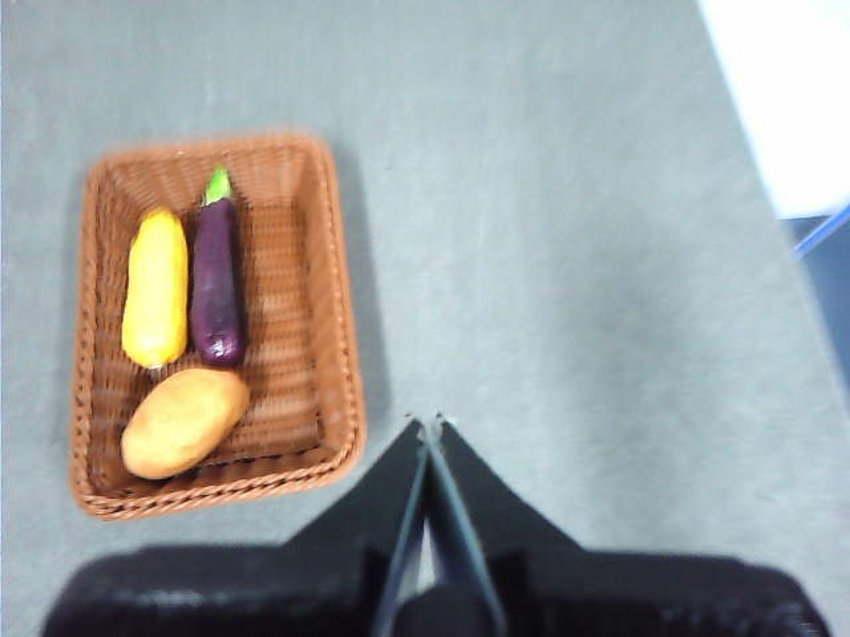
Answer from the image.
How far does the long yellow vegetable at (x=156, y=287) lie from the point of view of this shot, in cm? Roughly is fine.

45

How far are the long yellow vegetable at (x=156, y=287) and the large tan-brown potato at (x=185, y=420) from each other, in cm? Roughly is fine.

11

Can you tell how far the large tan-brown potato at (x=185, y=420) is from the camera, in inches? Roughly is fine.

16

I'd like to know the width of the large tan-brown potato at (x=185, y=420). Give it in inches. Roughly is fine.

2

